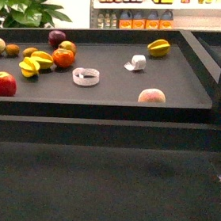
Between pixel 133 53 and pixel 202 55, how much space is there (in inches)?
11.50

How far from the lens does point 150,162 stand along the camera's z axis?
780mm

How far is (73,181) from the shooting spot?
2.309 ft

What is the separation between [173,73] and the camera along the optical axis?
122.5 cm

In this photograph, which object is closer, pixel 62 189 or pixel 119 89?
pixel 62 189

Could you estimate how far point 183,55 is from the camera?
4.550ft

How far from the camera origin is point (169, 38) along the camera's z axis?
1.50 m

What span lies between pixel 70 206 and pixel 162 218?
18.4 cm

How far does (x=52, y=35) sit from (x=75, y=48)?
5.07 inches

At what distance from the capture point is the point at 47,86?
1.09m

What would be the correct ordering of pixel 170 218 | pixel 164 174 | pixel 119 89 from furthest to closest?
1. pixel 119 89
2. pixel 164 174
3. pixel 170 218

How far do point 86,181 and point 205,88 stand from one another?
0.60 metres

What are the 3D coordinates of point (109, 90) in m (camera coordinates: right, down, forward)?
(-0.006, -0.067, 1.089)

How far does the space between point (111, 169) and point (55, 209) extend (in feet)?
0.58

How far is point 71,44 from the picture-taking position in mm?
1308

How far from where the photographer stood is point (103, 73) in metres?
1.21

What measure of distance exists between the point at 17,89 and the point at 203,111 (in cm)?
59.1

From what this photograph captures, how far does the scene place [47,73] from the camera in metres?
1.19

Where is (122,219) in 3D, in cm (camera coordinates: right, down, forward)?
(2.2, 21.4, 62.7)

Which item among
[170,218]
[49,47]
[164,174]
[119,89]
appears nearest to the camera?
[170,218]

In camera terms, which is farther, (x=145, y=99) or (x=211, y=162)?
(x=145, y=99)

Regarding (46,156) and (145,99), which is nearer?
(46,156)

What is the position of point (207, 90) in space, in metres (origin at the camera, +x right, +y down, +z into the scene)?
(0.314, -0.066, 1.105)
